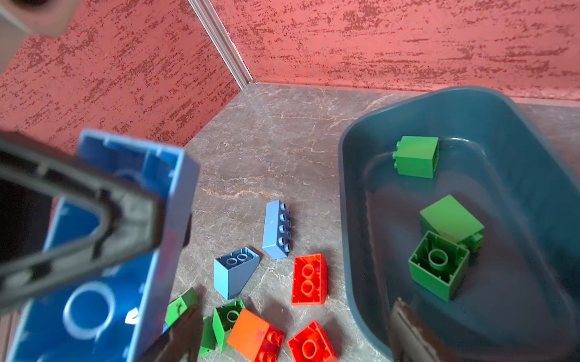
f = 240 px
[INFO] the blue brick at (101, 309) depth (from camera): 7.4 centimeters
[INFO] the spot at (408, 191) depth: 28.1 centimeters
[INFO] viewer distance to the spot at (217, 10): 61.1 centimeters
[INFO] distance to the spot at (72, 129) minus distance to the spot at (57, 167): 46.1 centimeters
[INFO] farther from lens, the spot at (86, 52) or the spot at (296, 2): The spot at (86, 52)
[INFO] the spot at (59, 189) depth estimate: 6.4 centimeters
